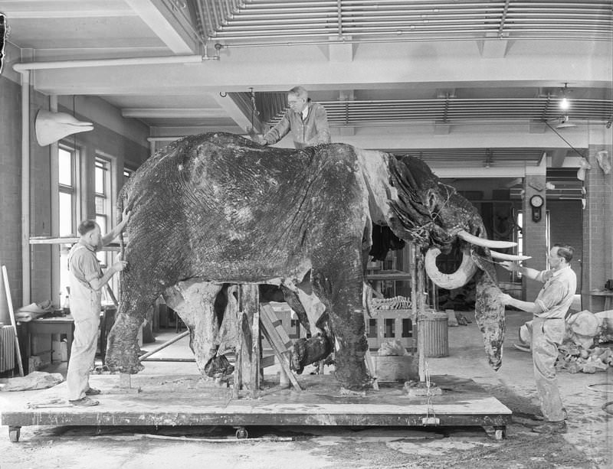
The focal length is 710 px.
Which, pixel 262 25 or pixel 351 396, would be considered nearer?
pixel 351 396

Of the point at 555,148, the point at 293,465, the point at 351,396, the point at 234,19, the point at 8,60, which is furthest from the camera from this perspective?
the point at 555,148

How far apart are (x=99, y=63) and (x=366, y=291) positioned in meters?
5.33

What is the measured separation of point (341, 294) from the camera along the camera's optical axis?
591cm

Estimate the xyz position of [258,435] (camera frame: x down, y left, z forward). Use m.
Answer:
(1.65, 0.39, 5.82)

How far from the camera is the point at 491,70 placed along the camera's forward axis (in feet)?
29.7

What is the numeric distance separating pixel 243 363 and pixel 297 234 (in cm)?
121

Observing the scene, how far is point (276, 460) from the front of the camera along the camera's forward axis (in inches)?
203

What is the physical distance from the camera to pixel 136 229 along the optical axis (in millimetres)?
6242

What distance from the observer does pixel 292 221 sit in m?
6.17

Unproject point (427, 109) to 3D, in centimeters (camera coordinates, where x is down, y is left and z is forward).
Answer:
(-199, -191, 1129)

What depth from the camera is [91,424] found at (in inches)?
222

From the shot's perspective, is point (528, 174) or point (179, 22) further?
point (528, 174)

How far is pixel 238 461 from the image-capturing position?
5.15 m

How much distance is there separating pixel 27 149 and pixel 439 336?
642 cm

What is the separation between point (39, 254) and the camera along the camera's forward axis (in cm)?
1009

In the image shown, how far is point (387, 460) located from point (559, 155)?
13067mm

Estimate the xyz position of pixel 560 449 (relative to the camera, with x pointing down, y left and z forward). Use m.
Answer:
(1.64, -1.93, 5.42)

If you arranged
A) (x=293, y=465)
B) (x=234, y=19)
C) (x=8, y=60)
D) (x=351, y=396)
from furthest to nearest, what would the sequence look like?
(x=8, y=60) > (x=234, y=19) > (x=351, y=396) > (x=293, y=465)

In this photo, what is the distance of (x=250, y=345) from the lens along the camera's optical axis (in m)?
6.14

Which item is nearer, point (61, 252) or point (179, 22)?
point (179, 22)

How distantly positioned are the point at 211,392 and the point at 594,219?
9538 mm

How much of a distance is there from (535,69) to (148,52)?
203 inches
